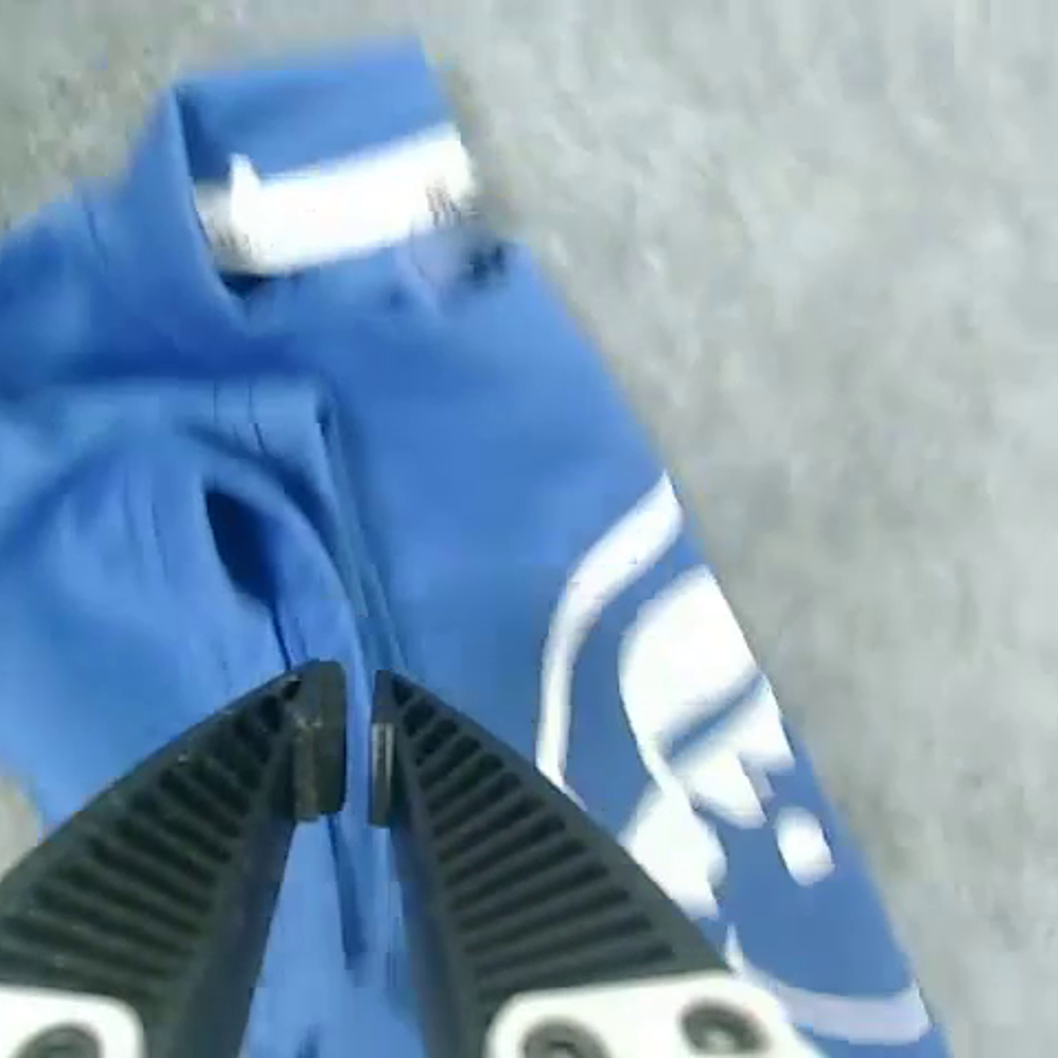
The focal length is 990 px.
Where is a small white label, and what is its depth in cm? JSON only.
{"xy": [305, 219], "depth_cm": 14.9}
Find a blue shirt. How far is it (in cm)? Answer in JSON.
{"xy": [122, 483], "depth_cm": 15.8}
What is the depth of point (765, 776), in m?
0.206
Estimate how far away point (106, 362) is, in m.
0.159
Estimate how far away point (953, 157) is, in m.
0.204
